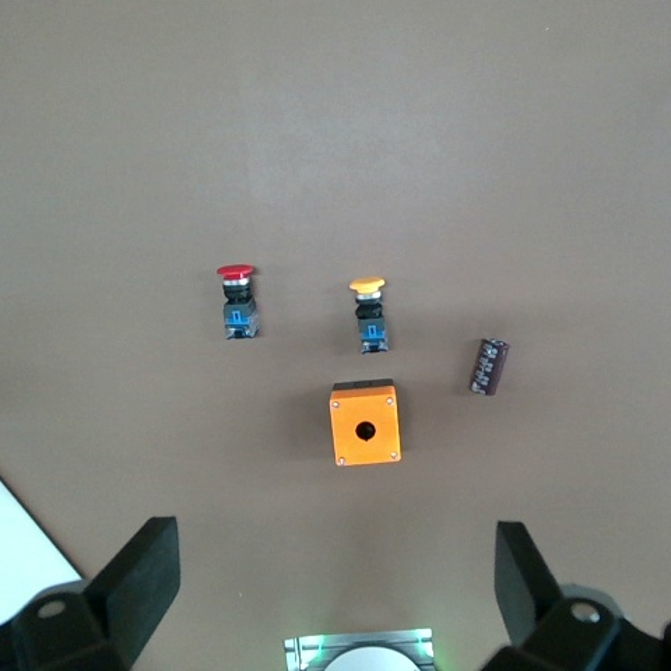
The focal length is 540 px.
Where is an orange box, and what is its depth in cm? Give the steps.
Location: (364, 406)
Endpoints: (331, 425), (397, 419)
Span in the image = √((397 - 331)² + (425 - 419)²) = 66 px
Real span ≈ 7.1 cm
Distance = focal length · real span / span in the image = 540 · 7.1 / 66 = 58.1 cm
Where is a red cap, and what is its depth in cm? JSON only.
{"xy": [239, 271], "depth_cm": 58.3}
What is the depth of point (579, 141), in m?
0.584
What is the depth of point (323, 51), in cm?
56.0
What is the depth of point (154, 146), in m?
0.578
